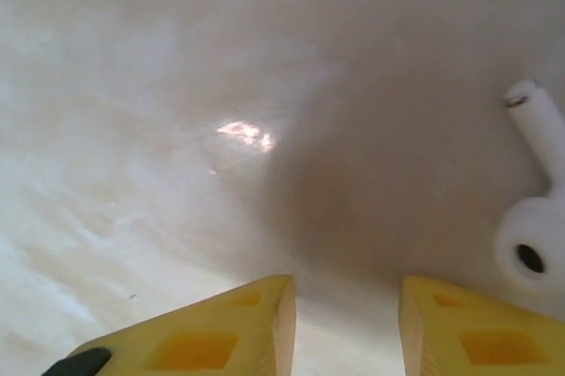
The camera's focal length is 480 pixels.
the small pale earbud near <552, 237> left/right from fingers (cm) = 3.5 right
